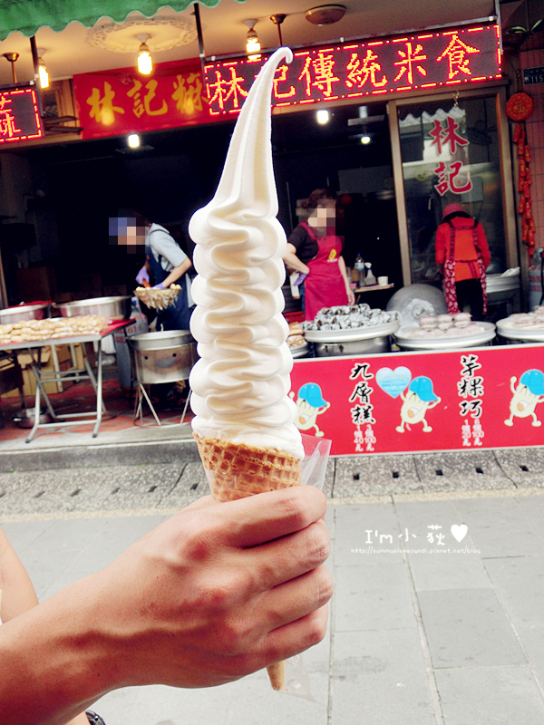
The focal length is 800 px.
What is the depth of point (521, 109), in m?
6.042
